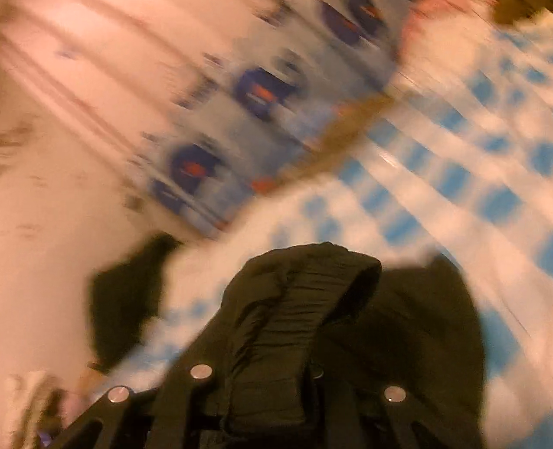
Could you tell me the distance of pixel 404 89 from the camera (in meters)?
0.563

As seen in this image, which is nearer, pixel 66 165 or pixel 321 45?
pixel 321 45

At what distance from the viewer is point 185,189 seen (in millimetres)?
1015

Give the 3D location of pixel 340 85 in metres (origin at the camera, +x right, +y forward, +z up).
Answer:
(0.225, 0.816, 0.480)

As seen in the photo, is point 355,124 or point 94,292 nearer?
point 355,124

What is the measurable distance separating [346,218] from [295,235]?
0.137 metres

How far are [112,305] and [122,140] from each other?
672 millimetres

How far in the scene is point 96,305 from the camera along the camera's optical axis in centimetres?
87.6

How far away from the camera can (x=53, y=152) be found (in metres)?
1.143

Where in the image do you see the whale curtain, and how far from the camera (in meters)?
(255,91), 0.819 meters

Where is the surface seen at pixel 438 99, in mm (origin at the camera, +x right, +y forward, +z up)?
(323, 420, 257)

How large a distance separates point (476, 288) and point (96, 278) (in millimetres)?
1245

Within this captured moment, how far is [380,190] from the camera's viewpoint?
1.562ft

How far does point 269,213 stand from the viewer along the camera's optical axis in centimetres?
74.7

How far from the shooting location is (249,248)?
730mm

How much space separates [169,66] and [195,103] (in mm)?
191

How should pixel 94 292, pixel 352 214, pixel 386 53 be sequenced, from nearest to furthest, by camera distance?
pixel 352 214 → pixel 386 53 → pixel 94 292

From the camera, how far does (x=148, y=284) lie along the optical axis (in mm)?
918
